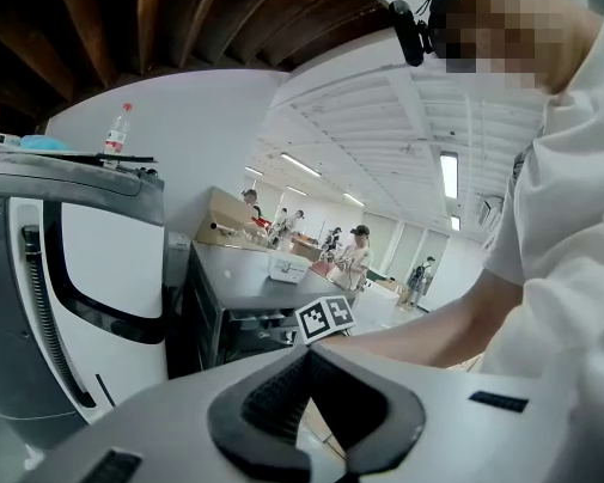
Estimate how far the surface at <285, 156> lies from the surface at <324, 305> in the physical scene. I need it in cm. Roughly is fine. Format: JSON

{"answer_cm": 418}

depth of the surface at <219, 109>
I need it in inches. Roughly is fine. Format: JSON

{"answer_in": 51}

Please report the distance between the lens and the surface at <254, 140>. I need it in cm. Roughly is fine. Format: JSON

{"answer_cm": 163}

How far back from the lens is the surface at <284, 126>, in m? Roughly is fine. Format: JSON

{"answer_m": 2.95}

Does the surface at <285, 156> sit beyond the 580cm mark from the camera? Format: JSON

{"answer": false}

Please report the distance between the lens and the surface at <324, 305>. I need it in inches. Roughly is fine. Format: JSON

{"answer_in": 12}

